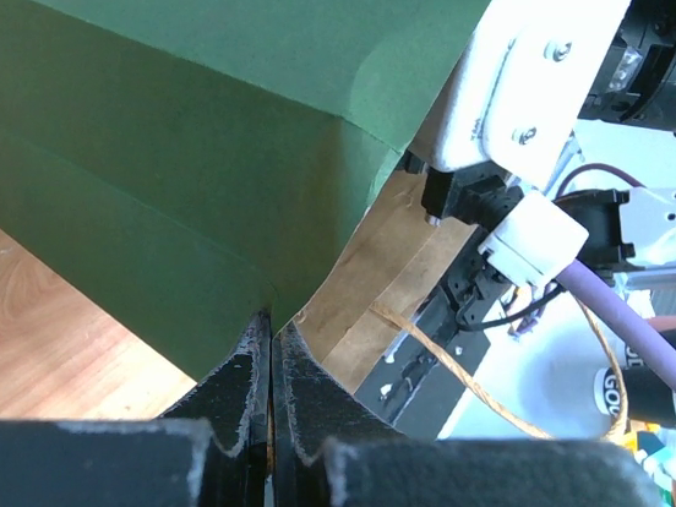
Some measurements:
Determine whether the spot at pixel (229, 266) is positioned farther from the camera than the spot at pixel (658, 4).
no
Determine whether the spot at pixel (152, 303) is positioned farther from the camera than the spot at pixel (643, 194).
no
Determine whether the spot at pixel (26, 197) is positioned farther from the camera than the spot at pixel (274, 129).
yes
If I'm looking through this camera, how far away is the spot at pixel (53, 31)? In centimetres, please. Roughly is fine. Just the number.
13
How much distance lies between the spot at pixel (658, 4) and the spot at pixel (53, 31), point to point? In centimetres, please. Roughly is fine. Just the number.
19
How far is the spot at pixel (643, 194) away from the spot at pixel (229, 266)? In centimetres, please. Roughly is fine. Just the number.
46
How far do you reckon the spot at pixel (274, 129) is from the spot at pixel (26, 197)? In centimetres, please. Roughly is fine. Just the number.
13
